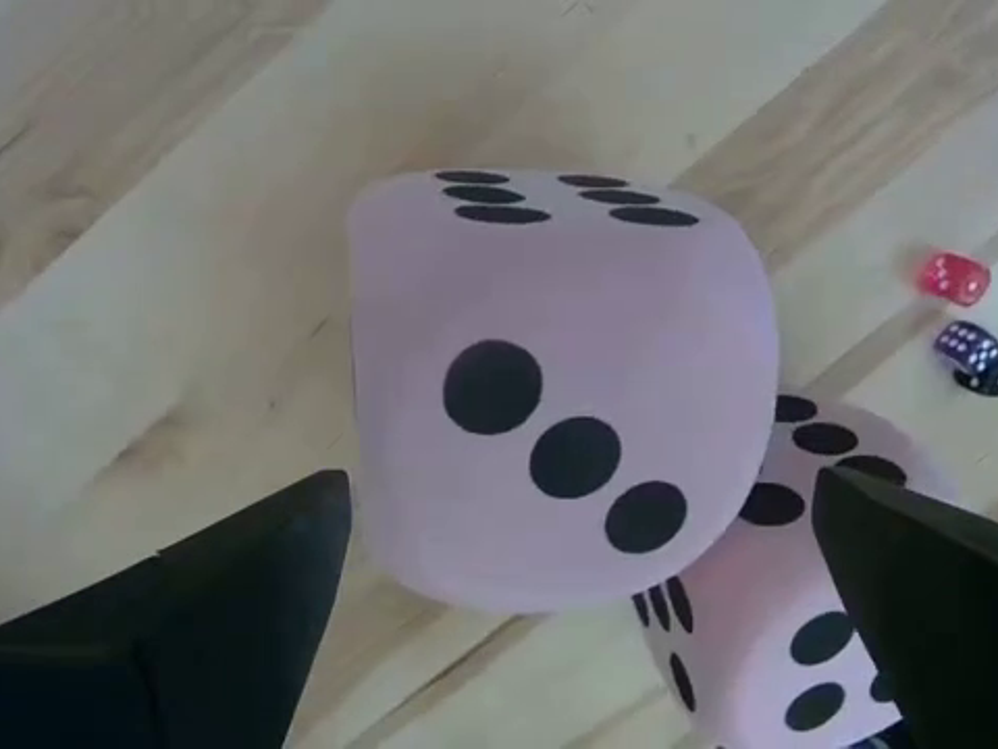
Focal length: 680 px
Would a small move of the gripper to the camera's left take it farther from the red die at (953, 277)?
yes
Which fits the blank to make this true, closer to or farther from: 'the red die at (953, 277) is ___ the camera than the pink die at (564, 321)'?
farther from
Looking at the front of a transparency of this image, is the red die at (953, 277) on the left or right of the pink die at (564, 321)?
right
If the two objects were actually the same size, which would look smaller in the image, the red die at (953, 277) or the pink die at (564, 321)?
the red die
